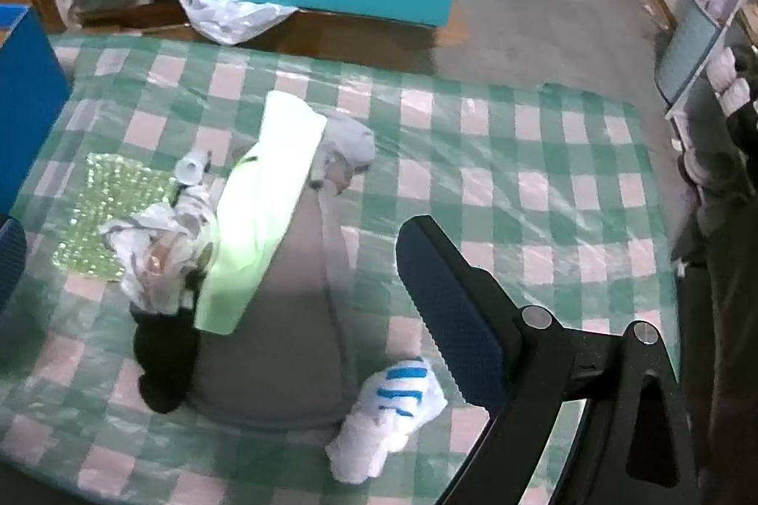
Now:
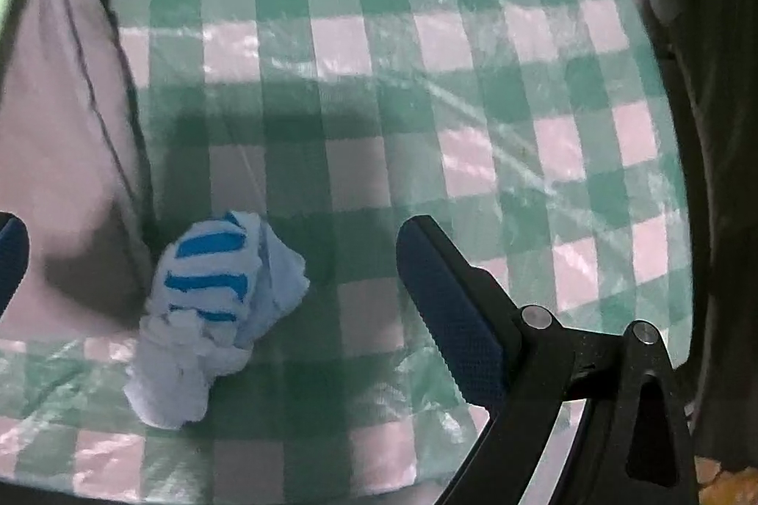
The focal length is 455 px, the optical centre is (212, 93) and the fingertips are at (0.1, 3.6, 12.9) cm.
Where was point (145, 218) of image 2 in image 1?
[353, 355]
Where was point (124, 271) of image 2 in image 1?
[337, 386]
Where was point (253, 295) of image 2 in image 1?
[422, 405]
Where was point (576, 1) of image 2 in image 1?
[626, 240]
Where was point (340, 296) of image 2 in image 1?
[453, 416]
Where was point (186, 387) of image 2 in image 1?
[375, 456]
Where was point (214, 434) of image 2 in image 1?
[369, 492]
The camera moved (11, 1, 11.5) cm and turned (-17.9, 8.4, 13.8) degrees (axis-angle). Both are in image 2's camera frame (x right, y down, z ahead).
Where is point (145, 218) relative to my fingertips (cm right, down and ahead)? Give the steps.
Match in image 1: (353, 355)
Lens distortion: too large to triangulate
Depth by eye ≈ 20.8 cm
Right of the camera ≈ -3.2 cm
Down from the camera ≈ 5.9 cm
Offset = (right, down, depth) − fingertips = (-3.2, 5.9, 20.8) − (0.1, 3.6, 12.9) = (-3.3, 2.3, 7.9) cm
Would the fingertips close on that exact spot? no
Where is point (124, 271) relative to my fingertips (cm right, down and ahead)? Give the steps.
Match in image 1: (337, 386)
Lens distortion: too large to triangulate
Depth by eye ≈ 17.7 cm
Right of the camera ≈ -3.7 cm
Down from the camera ≈ 7.5 cm
Offset = (right, down, depth) − fingertips = (-3.7, 7.5, 17.7) − (0.1, 3.6, 12.9) = (-3.8, 3.9, 4.8) cm
Would the fingertips close on that exact spot? no
